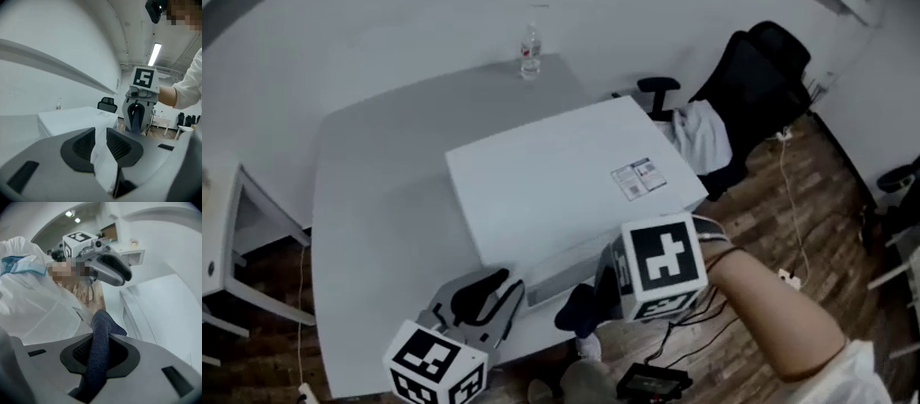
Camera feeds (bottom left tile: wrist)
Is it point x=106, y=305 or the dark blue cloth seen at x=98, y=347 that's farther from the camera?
Point x=106, y=305.
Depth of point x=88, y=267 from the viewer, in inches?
4.8 inches.
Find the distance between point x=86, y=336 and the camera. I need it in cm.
8.5 centimeters.
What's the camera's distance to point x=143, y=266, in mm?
582 millimeters.
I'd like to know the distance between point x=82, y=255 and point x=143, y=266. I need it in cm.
82.2 centimeters.
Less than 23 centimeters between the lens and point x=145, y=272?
No.
